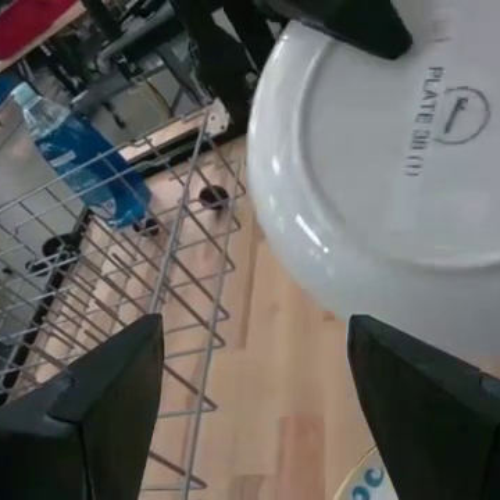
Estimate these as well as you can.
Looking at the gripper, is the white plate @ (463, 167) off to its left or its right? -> Right
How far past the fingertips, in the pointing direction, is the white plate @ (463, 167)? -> About 9.1cm
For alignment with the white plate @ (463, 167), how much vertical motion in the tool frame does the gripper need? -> Up: 2.6cm
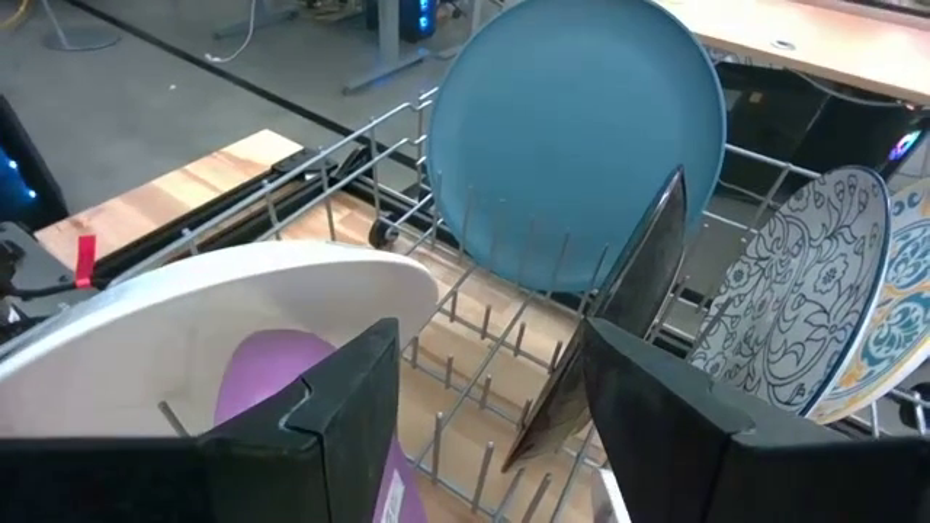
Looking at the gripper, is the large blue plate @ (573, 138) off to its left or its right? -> Right
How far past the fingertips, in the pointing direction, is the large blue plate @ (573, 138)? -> About 33.9cm
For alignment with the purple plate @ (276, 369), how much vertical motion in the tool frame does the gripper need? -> Down: 4.5cm
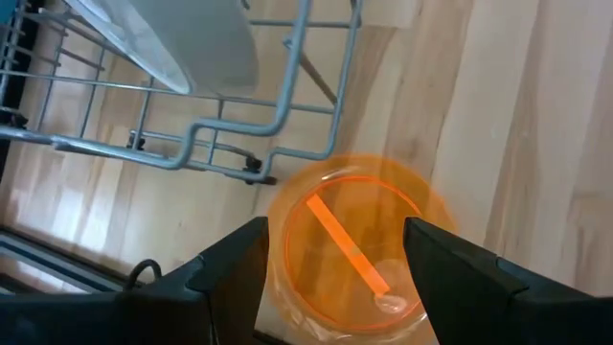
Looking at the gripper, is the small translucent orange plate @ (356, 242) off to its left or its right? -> Right
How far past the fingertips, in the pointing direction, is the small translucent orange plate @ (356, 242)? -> About 12.2cm
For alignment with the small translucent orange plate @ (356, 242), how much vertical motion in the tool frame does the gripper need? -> Down: 8.2cm
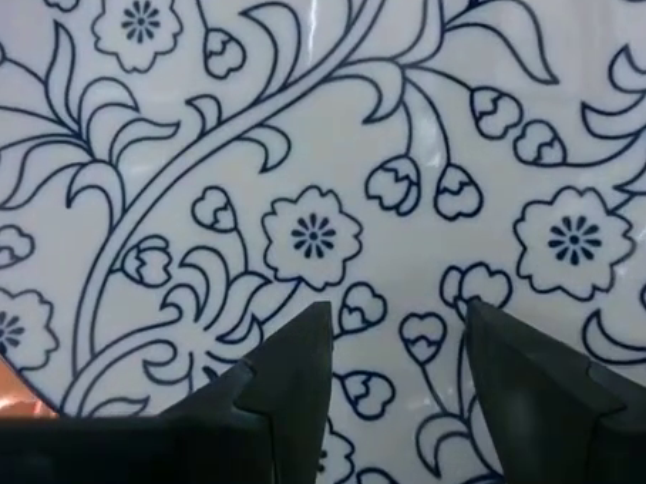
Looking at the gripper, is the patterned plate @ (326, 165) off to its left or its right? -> Left
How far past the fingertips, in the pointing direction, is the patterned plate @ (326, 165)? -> About 1.5cm
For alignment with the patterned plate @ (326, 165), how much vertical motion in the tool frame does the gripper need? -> Up: 3.4cm
